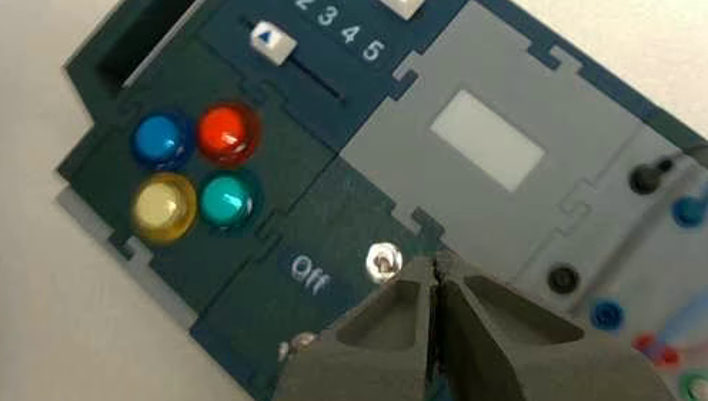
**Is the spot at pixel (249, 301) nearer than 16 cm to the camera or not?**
no

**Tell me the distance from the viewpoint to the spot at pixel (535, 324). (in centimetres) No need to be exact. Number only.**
9

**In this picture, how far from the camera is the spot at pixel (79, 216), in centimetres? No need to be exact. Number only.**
31

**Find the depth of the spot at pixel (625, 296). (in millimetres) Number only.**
252

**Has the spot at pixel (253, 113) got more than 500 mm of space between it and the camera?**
no

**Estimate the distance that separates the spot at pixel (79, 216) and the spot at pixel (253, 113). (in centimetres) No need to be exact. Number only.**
10

